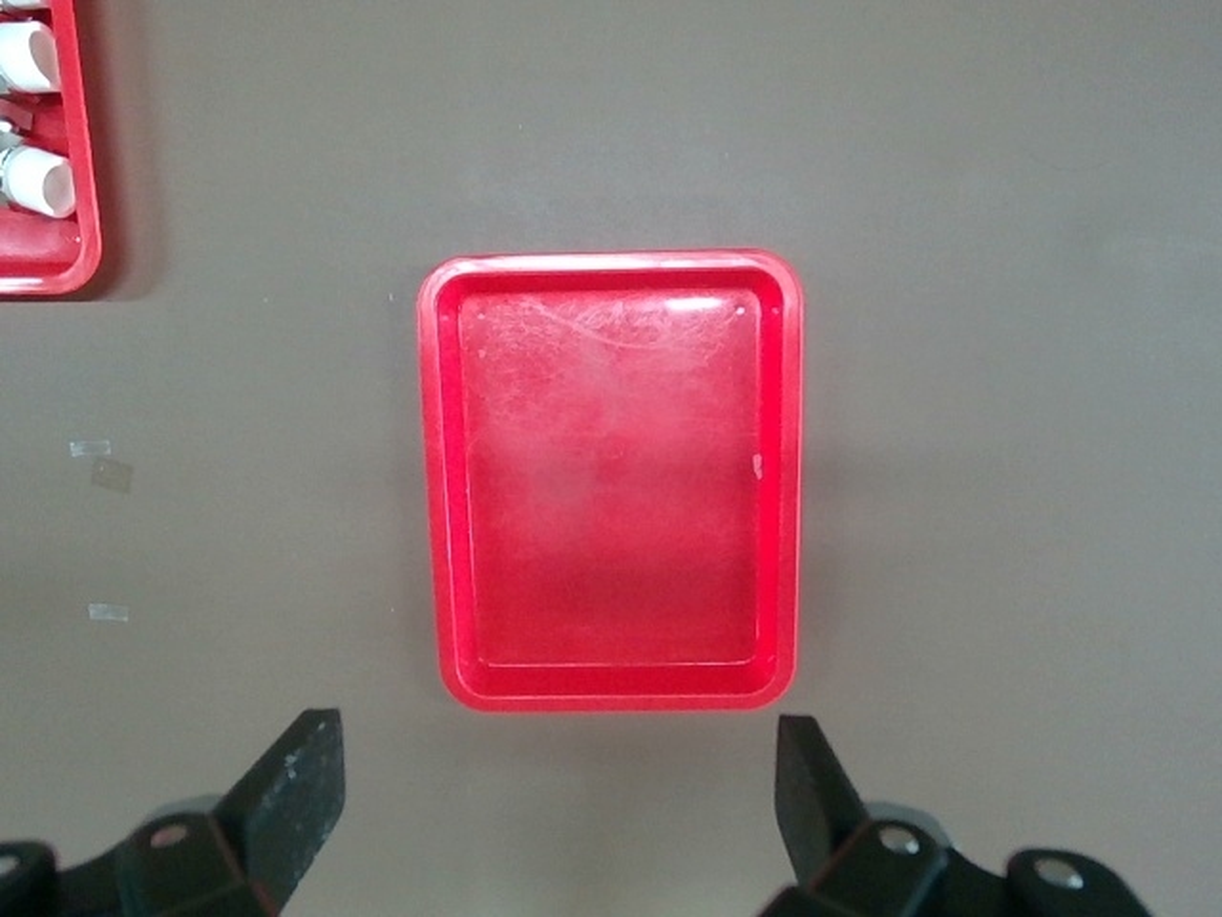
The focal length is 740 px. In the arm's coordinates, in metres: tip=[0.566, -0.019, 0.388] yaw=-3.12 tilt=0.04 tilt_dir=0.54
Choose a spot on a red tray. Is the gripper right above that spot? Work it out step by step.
Red tray: pixel (613, 396)
Going straight down, the gripper lands at: (613, 471)
Offset right in the picture ≈ 0.001 m
Offset up in the picture ≈ 0.056 m
Picture right, in the arm's axes = (cos(yaw), sin(yaw)) = (cos(-3.12), sin(-3.12)) = (-1.000, -0.022)
Picture up, in the arm's axes = (-sin(yaw), cos(yaw)) = (0.022, -1.000)
Move = offset right × picture right + offset up × picture up = 0.001 × (-1.000, -0.022) + 0.056 × (0.022, -1.000) = (0.000, -0.056) m
New position = tip + move = (0.566, -0.019) + (0.000, -0.056) = (0.566, -0.075) m
Length of the move = √(0.000² + (-0.056)²) = 0.056 m
Lined up (within 0.02 m)? 0.056 ≥ 0.02, so no
